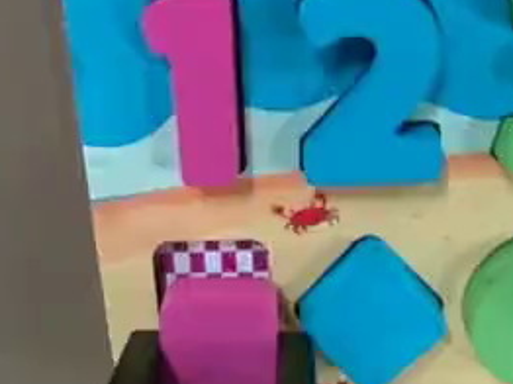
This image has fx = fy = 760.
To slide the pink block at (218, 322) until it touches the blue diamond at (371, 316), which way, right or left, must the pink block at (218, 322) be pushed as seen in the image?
right
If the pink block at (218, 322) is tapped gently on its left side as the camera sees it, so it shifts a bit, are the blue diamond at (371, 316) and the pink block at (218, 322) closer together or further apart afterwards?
closer together
